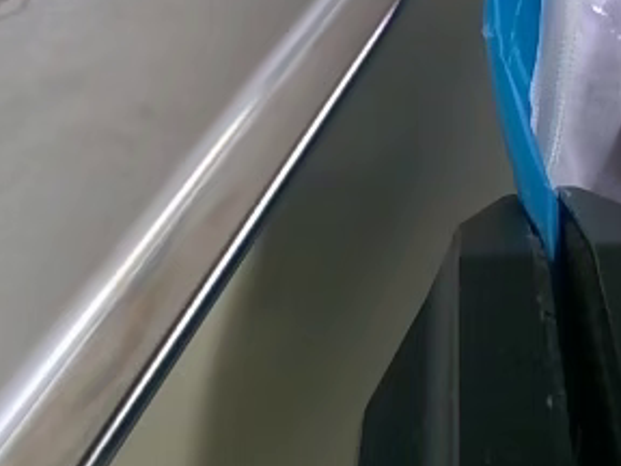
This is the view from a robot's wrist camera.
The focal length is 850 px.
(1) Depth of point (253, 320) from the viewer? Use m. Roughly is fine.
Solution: Maybe 0.14 meters.
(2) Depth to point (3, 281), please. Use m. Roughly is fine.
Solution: Point (3, 281) sits about 0.15 meters away.
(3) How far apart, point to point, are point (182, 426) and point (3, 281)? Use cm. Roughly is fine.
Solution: It's about 4 centimeters.
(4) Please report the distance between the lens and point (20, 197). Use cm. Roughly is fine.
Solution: Around 16 centimeters.
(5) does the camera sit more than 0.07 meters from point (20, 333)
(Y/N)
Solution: Y
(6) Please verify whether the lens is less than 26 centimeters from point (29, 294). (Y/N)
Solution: Y
